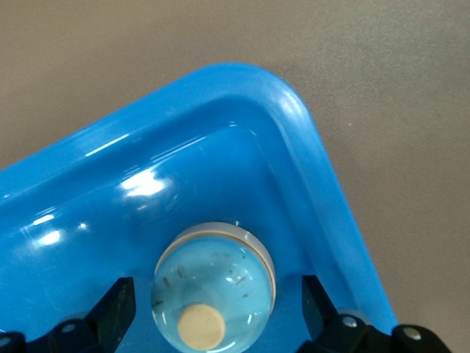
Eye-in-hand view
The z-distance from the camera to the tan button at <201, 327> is 4.6 inches.
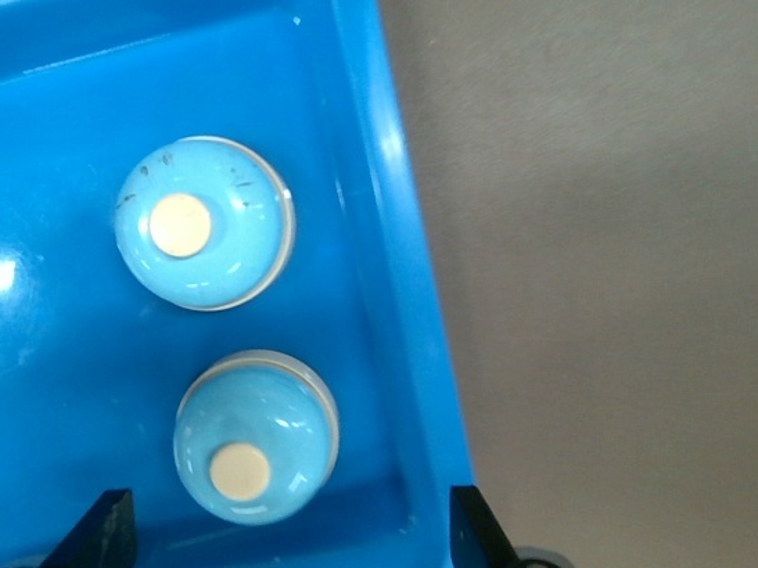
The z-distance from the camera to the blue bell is 7.2 inches.
